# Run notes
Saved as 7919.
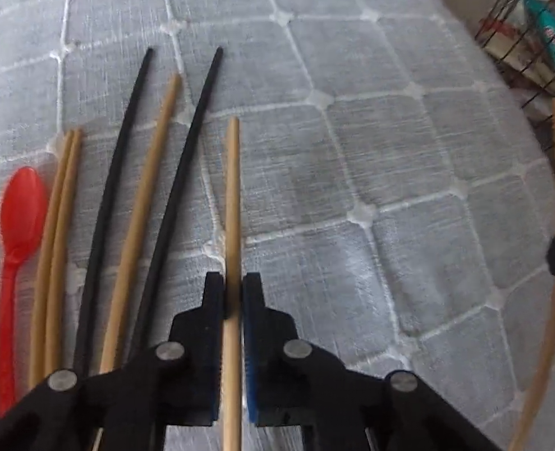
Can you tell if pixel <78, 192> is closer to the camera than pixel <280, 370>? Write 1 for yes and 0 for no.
0
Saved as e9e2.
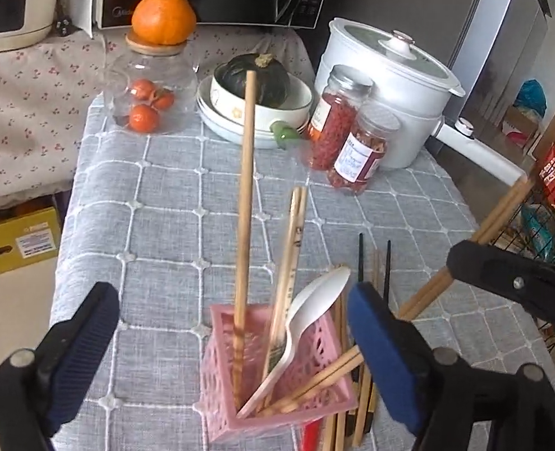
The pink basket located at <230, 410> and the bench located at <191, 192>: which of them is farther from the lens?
the bench
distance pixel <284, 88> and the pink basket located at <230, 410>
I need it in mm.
approx. 416 millimeters
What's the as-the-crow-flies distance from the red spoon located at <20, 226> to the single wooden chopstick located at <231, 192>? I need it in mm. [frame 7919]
approx. 103 millimeters
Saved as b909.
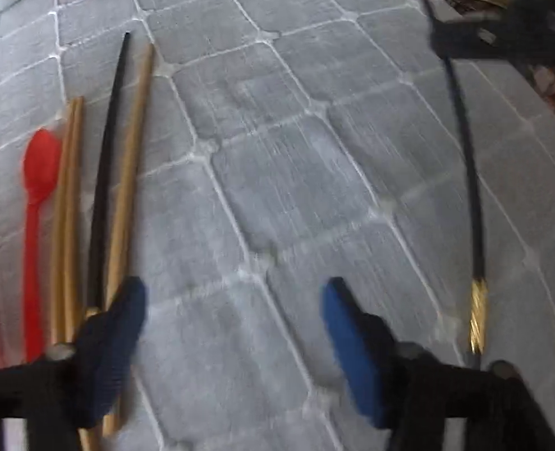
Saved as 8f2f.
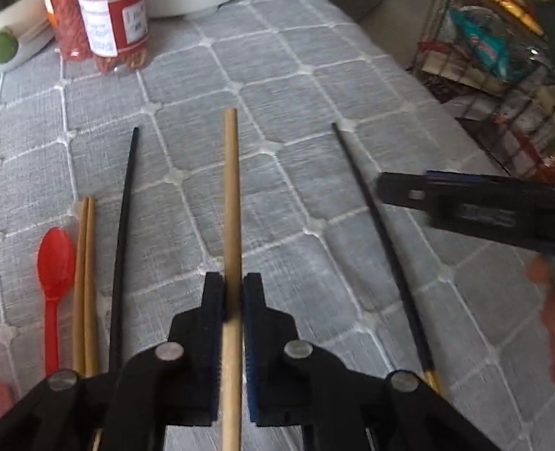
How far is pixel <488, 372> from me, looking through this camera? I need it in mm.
approx. 188 millimeters
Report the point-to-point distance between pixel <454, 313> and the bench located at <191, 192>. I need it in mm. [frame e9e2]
approx. 355 millimeters
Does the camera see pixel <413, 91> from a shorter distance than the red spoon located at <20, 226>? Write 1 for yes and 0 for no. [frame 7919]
0
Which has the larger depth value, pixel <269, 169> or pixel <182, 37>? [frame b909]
pixel <182, 37>
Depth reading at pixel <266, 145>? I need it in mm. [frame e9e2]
approx. 471 millimeters
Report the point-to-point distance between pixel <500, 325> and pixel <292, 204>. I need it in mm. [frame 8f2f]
approx. 179 millimeters
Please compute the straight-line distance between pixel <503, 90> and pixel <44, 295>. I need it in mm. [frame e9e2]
approx. 1303 millimeters
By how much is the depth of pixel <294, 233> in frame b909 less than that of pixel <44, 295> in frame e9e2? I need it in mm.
365 millimeters
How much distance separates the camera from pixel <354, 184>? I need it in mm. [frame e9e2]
approx. 461 millimeters
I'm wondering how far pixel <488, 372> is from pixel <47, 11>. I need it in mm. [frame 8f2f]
approx. 456 millimeters
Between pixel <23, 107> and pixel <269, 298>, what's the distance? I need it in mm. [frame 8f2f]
approx. 265 millimeters
